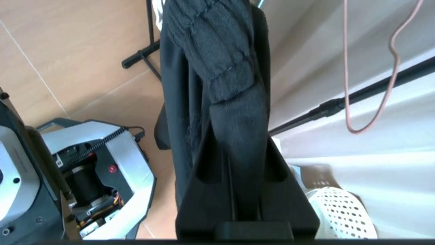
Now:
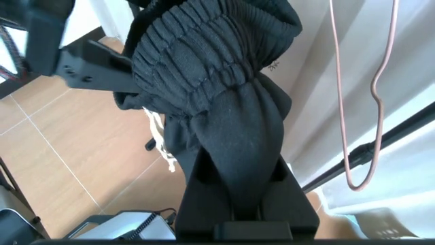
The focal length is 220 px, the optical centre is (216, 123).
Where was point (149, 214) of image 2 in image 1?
[118, 127]
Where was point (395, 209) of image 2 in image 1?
[334, 166]
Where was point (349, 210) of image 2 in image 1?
[297, 162]
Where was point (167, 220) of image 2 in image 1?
[135, 136]
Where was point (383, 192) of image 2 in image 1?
[330, 151]
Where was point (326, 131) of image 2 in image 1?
[303, 88]
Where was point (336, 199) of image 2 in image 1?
[290, 151]
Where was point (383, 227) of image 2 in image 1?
[319, 179]
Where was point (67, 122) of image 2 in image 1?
[34, 14]
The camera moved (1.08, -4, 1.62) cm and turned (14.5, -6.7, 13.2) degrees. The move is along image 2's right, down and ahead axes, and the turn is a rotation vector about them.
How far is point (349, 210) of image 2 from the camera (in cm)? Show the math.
Match in image 1: (297, 162)
Lens distortion: small
Corrected for the turn = (297, 162) rotated by (-14.5, 6.7, -13.2) degrees = (350, 201)
Shift in y = 201 - 210 = -9 px, too small to triangulate
Depth by eye ~ 98.2 cm
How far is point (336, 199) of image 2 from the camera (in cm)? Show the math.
Match in image 1: (290, 151)
Lens distortion: small
Corrected for the turn = (290, 151) rotated by (-14.5, 6.7, -13.2) degrees = (337, 190)
Shift in y = 190 - 199 = -9 px, too small to triangulate
Depth by eye ~ 101.2 cm
